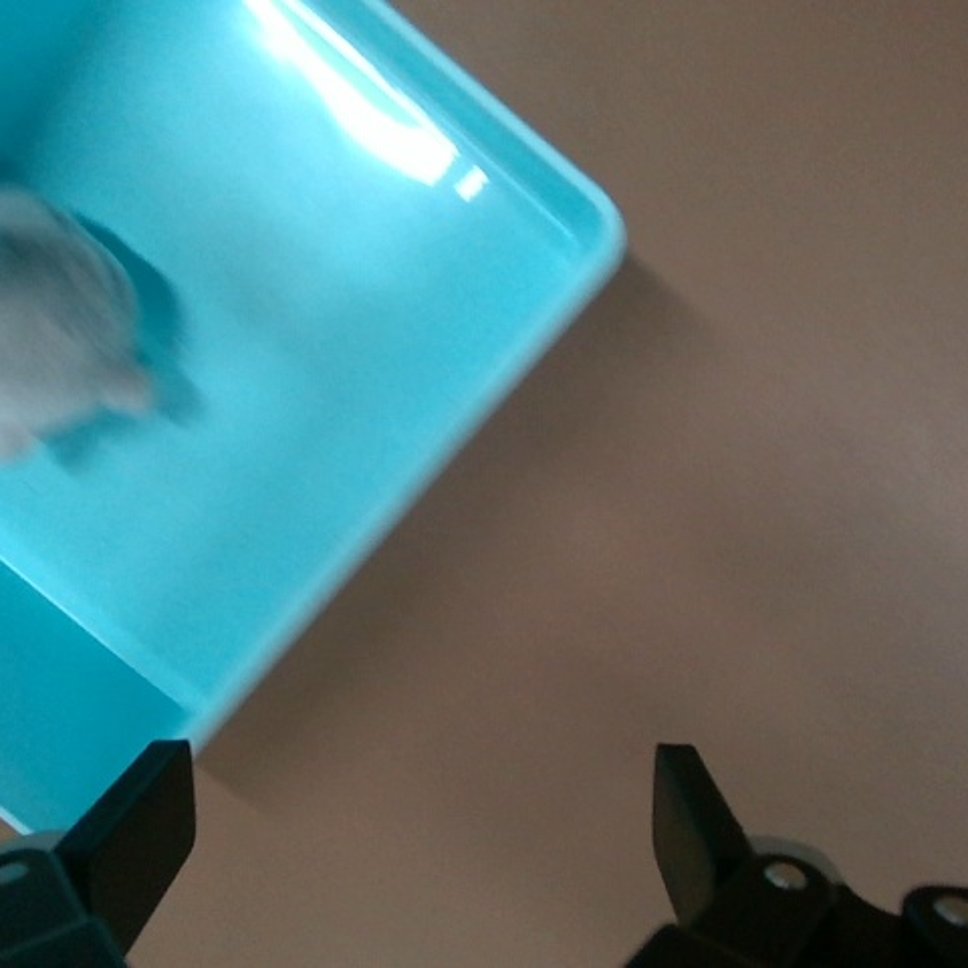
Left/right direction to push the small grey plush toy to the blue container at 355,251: right.
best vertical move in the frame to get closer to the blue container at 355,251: up
